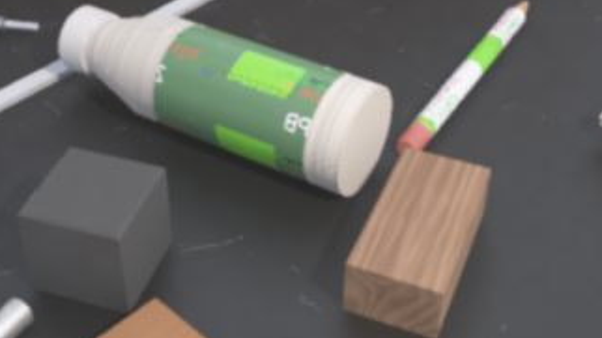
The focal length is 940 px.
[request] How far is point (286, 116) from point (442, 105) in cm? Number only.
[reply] 8.5
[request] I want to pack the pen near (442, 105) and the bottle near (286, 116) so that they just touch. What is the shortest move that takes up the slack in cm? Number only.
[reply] 0.7
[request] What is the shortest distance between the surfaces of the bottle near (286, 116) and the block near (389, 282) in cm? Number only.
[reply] 1.4
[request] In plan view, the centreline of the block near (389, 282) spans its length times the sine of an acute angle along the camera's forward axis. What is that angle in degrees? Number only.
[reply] 68
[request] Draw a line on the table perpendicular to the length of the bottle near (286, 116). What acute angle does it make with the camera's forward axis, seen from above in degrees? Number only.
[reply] 30
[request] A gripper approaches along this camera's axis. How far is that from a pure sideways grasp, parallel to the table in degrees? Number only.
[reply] 40
